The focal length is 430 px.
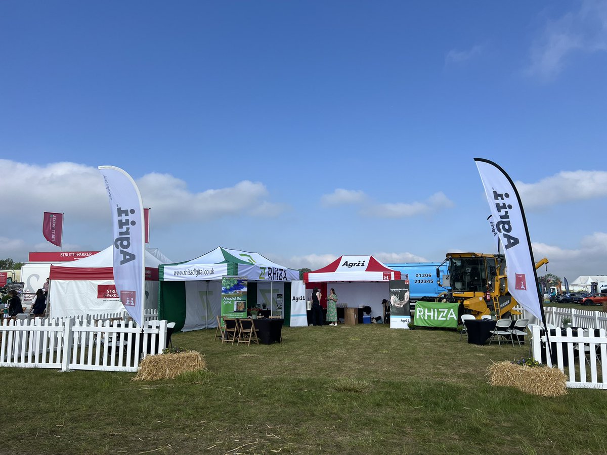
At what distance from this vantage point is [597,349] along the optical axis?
8648mm

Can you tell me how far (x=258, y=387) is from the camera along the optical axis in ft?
20.2

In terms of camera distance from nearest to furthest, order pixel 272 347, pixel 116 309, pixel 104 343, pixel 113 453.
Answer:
pixel 113 453 < pixel 104 343 < pixel 272 347 < pixel 116 309

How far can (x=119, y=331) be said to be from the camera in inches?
312

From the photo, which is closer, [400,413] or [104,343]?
[400,413]

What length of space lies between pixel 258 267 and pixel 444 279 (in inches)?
267

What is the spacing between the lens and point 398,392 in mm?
5770

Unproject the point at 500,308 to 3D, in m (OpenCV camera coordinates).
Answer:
(6.94, 2.84, 14.98)

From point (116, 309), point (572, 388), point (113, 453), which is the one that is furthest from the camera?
point (116, 309)

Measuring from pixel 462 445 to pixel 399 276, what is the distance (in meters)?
11.8

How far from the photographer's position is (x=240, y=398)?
18.2 feet

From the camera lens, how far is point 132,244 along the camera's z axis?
7.67 meters

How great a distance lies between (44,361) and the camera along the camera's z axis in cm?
772

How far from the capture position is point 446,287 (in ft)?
53.1

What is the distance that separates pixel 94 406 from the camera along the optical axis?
5234 millimetres

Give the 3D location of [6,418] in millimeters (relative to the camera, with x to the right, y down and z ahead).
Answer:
(-3298, 2123, 4730)

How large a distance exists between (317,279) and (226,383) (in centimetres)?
1019

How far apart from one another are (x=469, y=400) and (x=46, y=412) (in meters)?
5.10

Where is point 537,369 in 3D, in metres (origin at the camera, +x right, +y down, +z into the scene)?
(3.20, 1.94, 5.81)

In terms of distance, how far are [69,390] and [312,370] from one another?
3.80m

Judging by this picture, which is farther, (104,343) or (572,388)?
(104,343)

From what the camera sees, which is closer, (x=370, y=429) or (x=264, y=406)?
(x=370, y=429)

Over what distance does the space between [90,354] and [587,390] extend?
25.3 feet
